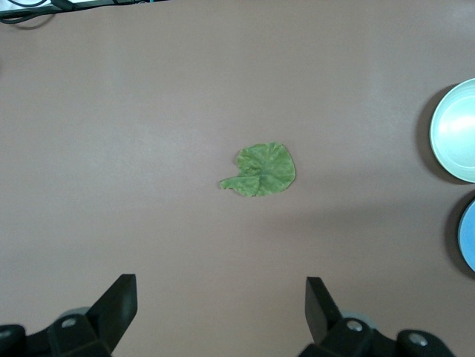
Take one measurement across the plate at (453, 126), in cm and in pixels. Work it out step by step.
Physical size ≈ 16.0 cm
Edge pixels: (452, 88), (452, 174)
Apparent size = 174 - 88 = 86 px
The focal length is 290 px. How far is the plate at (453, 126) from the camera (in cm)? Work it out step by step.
Distance = focal length * physical size / apparent size = 290 * 16.0 / 86 = 54.0 cm
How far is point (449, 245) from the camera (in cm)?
56.9
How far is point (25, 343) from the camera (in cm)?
10.3
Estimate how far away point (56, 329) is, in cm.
10.3
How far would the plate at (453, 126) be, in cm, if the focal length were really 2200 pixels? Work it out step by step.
Distance = focal length * physical size / apparent size = 2200 * 16.0 / 86 = 409.3 cm
